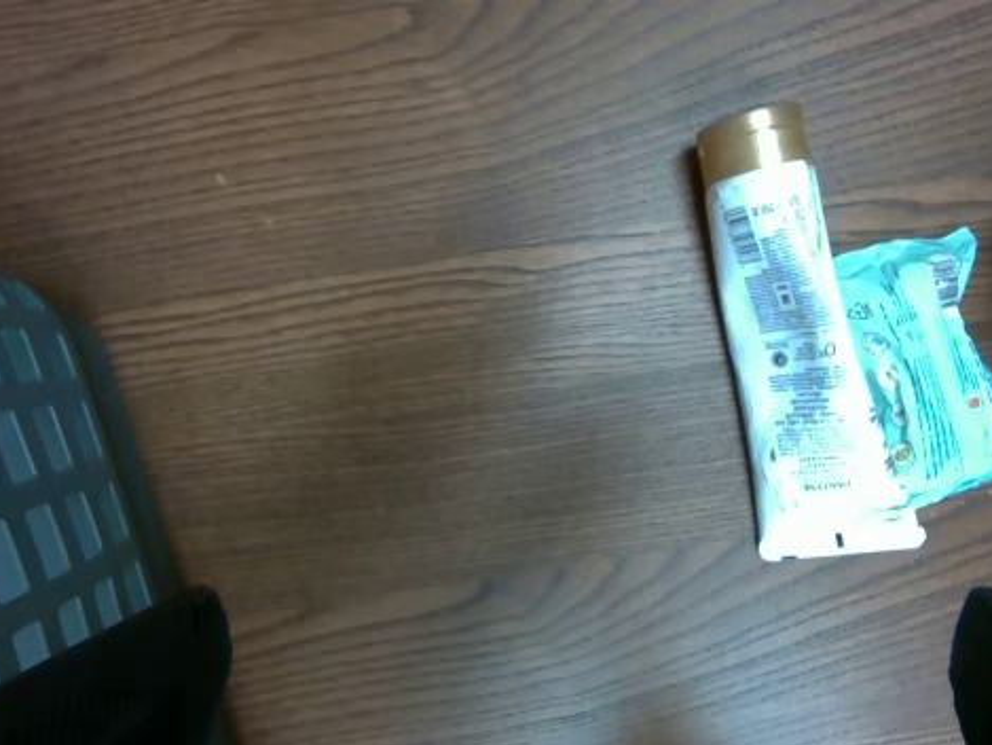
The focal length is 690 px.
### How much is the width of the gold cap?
roughly 2.5 centimetres

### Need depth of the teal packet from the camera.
roughly 32.0 centimetres

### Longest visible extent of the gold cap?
roughly 4.6 centimetres

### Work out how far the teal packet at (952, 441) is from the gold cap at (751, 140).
roughly 16.8 centimetres

